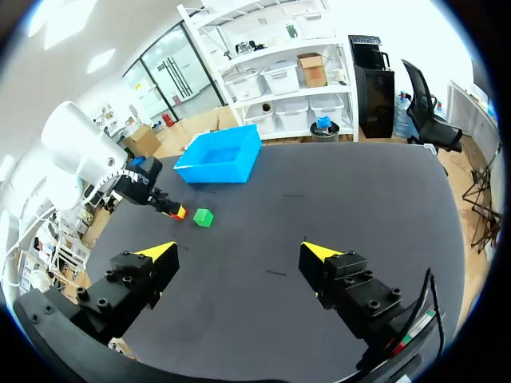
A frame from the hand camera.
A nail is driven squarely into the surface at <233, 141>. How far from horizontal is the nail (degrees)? 5
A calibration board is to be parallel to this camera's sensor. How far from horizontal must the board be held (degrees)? 45
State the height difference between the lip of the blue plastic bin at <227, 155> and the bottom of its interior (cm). 7
